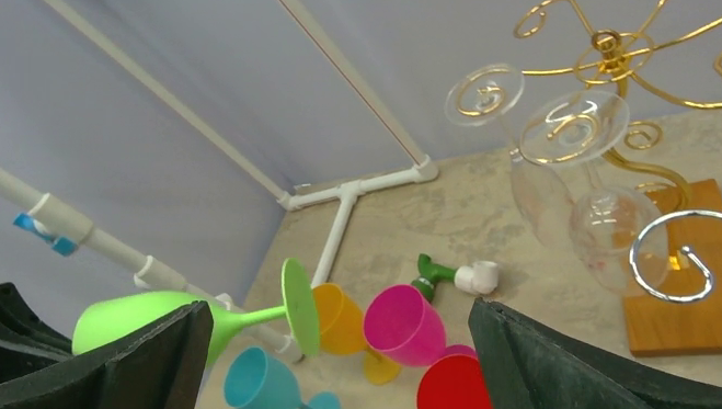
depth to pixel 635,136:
711 millimeters.
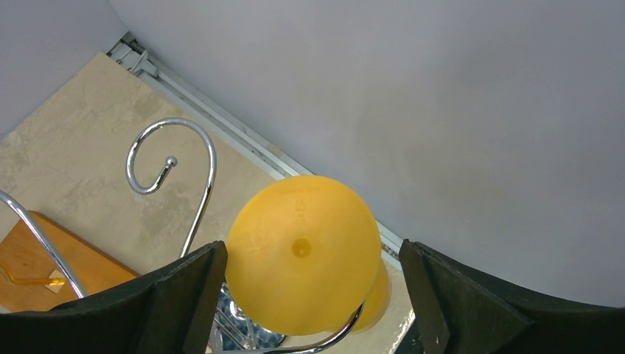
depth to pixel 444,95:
216 millimeters.
